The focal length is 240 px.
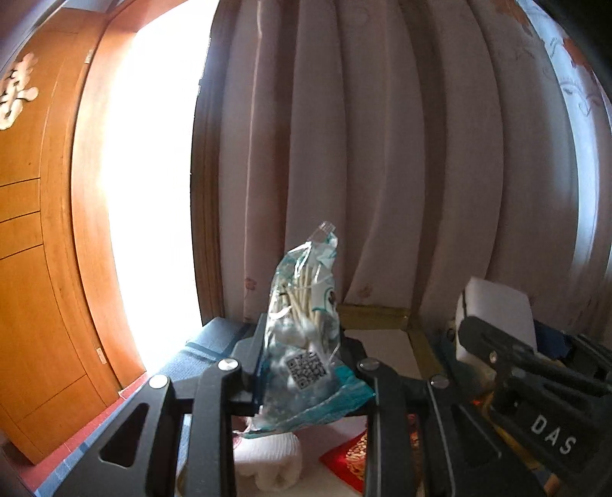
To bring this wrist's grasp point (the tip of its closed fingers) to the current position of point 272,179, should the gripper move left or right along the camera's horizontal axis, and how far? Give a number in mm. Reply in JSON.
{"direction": "left", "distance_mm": 31}

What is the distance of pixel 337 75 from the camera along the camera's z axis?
0.21m

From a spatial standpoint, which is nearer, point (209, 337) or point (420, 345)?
point (420, 345)

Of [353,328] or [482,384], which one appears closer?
[482,384]

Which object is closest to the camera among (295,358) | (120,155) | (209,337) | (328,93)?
(295,358)

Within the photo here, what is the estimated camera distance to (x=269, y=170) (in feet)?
0.83

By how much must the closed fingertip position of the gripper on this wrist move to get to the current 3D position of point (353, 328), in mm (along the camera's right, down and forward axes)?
(77, 63, 192)

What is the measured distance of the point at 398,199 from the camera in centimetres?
23.6

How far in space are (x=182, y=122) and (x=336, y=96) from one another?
39.3 cm

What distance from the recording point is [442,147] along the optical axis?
217mm

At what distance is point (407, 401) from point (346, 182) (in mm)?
249

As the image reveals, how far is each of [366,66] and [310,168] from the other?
0.16 m

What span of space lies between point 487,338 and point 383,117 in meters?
0.25

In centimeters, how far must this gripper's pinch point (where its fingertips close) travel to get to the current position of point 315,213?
16.8

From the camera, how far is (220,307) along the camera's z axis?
0.40 meters

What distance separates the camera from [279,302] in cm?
10.6

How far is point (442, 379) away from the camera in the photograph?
0.214 feet

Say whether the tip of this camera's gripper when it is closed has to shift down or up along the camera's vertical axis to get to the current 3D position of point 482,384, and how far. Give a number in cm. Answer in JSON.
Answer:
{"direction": "down", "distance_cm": 9.2}

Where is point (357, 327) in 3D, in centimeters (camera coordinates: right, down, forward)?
(8.3, 9.6, 32.1)

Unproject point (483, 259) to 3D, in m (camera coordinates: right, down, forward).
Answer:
(0.241, -0.002, 0.238)

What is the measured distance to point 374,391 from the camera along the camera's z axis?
67 mm

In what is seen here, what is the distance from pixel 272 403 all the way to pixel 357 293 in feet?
0.82

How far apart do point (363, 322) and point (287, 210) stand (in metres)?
0.19

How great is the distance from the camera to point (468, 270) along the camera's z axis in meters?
0.25

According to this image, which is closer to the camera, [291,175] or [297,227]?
[291,175]

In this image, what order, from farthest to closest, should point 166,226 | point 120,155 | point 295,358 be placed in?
point 120,155
point 166,226
point 295,358

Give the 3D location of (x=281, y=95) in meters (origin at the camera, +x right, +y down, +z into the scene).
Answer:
(-0.021, -0.190, 0.219)
